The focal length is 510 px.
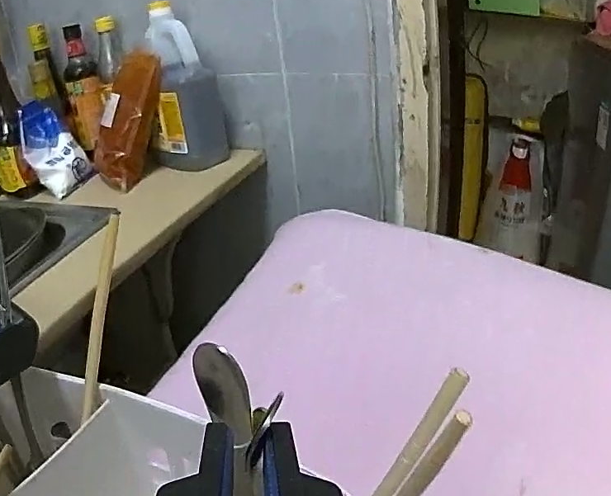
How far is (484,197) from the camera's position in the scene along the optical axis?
1.720m

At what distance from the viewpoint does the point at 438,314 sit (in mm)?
386

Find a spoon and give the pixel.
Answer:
(257, 467)

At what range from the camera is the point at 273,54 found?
0.692 meters

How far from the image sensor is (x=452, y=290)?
0.411m

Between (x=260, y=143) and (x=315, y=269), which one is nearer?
(x=315, y=269)

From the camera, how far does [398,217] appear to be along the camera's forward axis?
0.757m

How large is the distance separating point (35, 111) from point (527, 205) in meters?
1.415

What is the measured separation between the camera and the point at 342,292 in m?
0.413

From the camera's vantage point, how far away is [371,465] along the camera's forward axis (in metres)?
0.278

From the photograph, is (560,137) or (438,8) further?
(560,137)

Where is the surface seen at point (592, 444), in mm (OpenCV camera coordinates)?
(189, 118, 271)

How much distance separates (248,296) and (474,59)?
1.683 metres

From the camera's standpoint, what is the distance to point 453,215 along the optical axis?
157.6cm

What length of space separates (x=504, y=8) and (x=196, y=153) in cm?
133.5

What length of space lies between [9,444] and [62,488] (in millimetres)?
44

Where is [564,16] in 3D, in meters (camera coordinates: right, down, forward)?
(0.914, -0.817, 1.470)

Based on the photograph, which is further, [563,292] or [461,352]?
[563,292]
